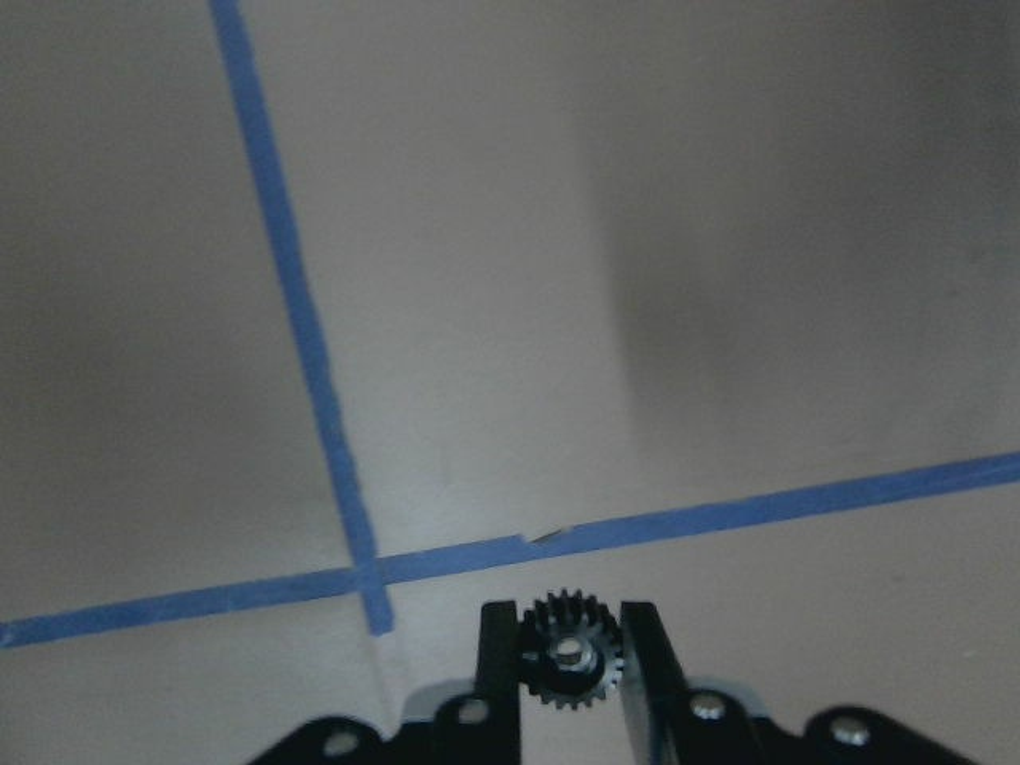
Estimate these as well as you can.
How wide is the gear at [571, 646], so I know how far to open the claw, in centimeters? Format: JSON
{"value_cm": 1.9}

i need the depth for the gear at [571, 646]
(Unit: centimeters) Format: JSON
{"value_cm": 14.5}

